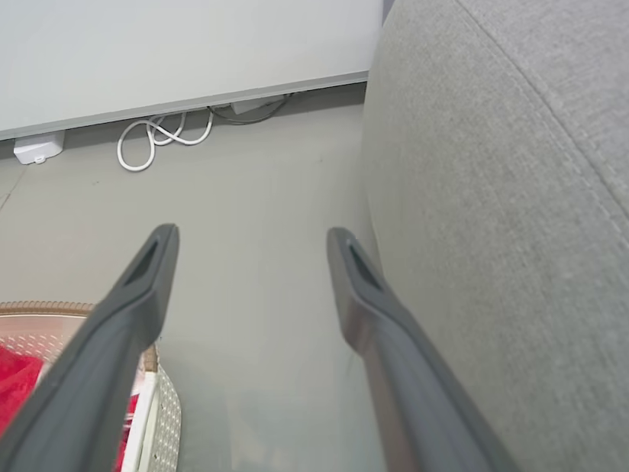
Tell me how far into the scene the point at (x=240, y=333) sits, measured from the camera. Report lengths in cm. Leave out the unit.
46.6
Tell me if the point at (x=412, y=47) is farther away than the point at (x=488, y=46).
Yes
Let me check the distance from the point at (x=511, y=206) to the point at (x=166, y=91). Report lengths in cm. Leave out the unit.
63.1
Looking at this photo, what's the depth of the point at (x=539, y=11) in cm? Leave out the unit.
20.1
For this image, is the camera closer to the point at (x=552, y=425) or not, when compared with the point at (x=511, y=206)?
Yes
